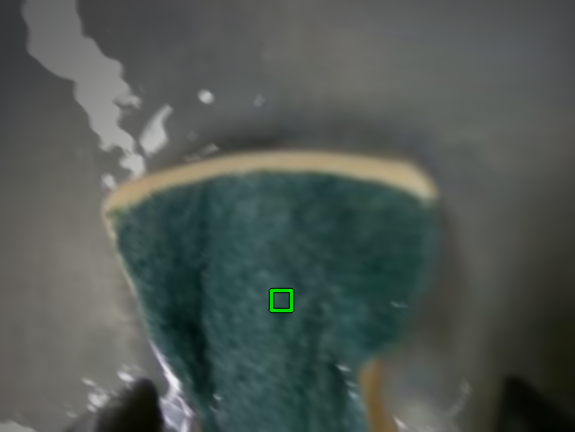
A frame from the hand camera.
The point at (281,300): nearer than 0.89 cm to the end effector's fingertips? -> no
